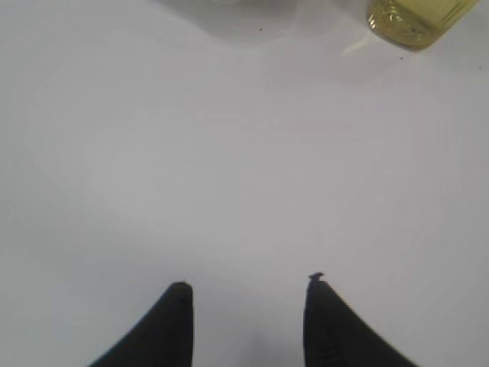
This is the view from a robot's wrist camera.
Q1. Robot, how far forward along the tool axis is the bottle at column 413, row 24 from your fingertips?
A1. 10.2 inches

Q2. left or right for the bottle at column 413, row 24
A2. right

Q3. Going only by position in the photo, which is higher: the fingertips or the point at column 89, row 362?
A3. the fingertips

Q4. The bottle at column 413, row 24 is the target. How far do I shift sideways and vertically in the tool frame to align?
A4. 5.0 inches right, 3.0 inches up

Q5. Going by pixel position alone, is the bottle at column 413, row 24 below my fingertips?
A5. no

